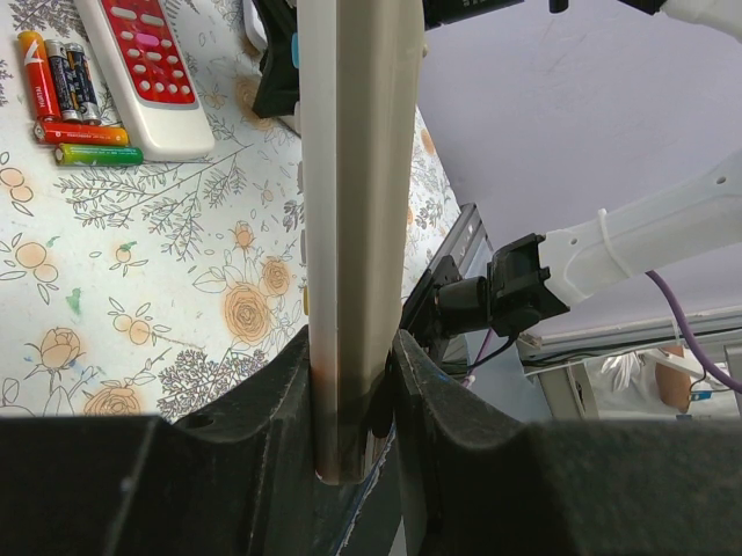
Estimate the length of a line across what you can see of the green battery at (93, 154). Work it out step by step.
True size ≈ 4.3 cm
Opposite edges: (55, 154), (143, 156)
Size in the image = sqrt((143 - 55)^2 + (156 - 154)^2) = 88 px
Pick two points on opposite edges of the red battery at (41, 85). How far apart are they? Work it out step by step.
True size ≈ 4.4 cm
Opposite edges: (29, 31), (49, 119)
Size in the image = sqrt((49 - 29)^2 + (119 - 31)^2) = 90 px
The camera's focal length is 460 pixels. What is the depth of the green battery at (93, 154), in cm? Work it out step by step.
Depth = focal length * true size / size in the image = 460 * 4.3 / 88 = 22.5 cm
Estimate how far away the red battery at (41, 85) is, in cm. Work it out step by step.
Depth = focal length * true size / size in the image = 460 * 4.4 / 90 = 22.5 cm
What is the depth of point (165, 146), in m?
0.259
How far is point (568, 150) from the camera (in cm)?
67.5
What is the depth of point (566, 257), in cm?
42.8
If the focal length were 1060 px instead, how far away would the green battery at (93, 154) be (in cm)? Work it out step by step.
Depth = focal length * true size / size in the image = 1060 * 4.3 / 88 = 51.8 cm
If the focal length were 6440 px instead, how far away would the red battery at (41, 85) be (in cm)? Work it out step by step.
Depth = focal length * true size / size in the image = 6440 * 4.4 / 90 = 314.8 cm
